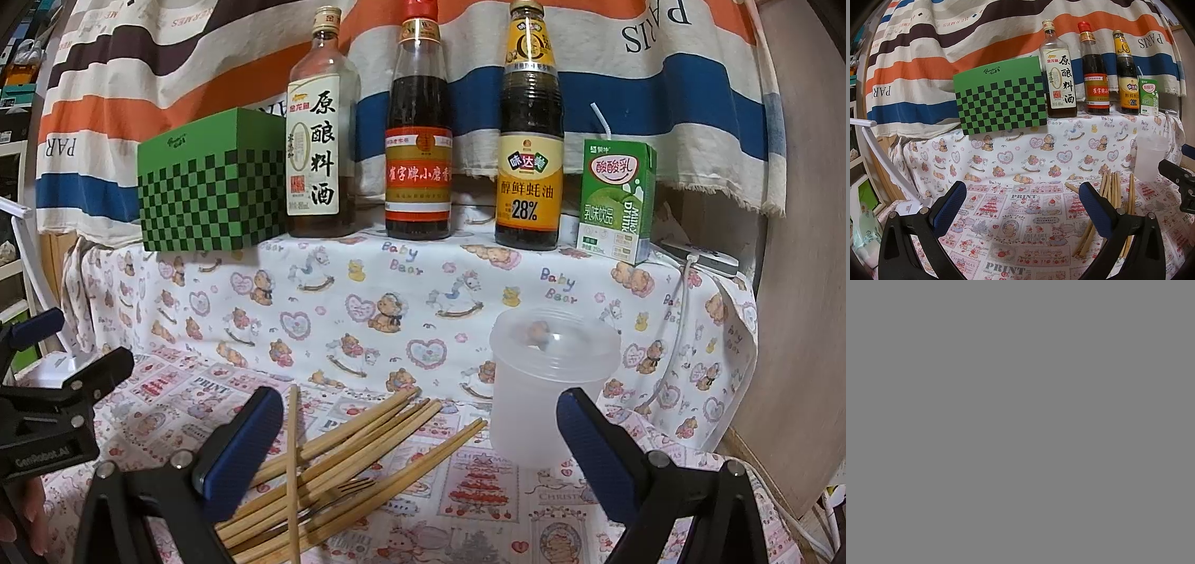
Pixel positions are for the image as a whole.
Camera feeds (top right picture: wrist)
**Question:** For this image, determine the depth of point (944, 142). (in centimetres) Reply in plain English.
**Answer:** The camera is separated from point (944, 142) by 29.5 centimetres.

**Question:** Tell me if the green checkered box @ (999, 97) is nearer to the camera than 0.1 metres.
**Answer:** no

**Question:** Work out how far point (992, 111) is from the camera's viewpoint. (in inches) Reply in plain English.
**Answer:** In camera coordinates, point (992, 111) has a depth of 9.4 inches.

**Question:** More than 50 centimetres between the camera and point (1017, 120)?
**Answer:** no

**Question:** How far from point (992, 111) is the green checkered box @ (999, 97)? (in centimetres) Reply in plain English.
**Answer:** As the crow flies, the green checkered box @ (999, 97) to point (992, 111) is 3.0 centimetres.

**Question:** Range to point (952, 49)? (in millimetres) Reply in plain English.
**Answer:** Point (952, 49) appears at a camera distance of 255 millimetres.

